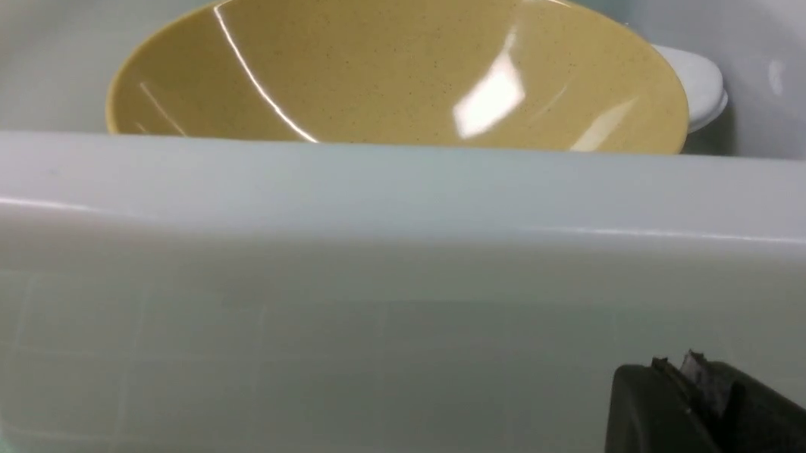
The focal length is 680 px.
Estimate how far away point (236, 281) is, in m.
0.137
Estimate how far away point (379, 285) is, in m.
0.136
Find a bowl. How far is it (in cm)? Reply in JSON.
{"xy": [393, 59], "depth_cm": 35.3}
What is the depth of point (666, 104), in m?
0.257
